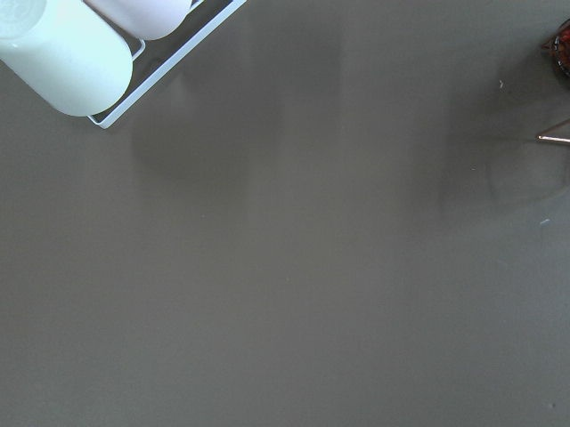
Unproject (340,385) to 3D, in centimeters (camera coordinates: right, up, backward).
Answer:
(5.1, -15.6, -38.1)

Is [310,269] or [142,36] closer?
[142,36]

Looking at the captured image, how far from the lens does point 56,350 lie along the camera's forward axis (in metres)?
0.387

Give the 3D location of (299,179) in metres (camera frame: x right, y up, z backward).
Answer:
(0.014, 0.035, -0.395)

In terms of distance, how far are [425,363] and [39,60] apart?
0.385m

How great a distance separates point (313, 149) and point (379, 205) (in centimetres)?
8.2

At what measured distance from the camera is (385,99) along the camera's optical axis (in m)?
0.399

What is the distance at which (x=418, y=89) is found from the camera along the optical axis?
39.9 cm

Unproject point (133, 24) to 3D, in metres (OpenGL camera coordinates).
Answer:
(-0.112, 0.142, -0.305)

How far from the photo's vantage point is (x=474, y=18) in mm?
403

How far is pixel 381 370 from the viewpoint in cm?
38.1

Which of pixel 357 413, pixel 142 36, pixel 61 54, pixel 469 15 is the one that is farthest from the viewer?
pixel 469 15

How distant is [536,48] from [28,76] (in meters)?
0.437

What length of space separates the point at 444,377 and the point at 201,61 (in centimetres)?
37.7

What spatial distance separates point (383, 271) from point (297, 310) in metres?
0.088

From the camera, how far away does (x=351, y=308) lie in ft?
1.265

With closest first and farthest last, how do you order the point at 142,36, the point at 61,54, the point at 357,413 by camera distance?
the point at 61,54, the point at 142,36, the point at 357,413

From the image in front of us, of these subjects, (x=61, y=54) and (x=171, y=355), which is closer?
(x=61, y=54)

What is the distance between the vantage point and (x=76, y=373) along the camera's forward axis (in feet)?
1.265

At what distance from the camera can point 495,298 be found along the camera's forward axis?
0.384 metres

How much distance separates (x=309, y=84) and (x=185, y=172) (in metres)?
0.146

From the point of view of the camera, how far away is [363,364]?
0.382 m

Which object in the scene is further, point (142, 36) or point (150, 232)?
point (150, 232)
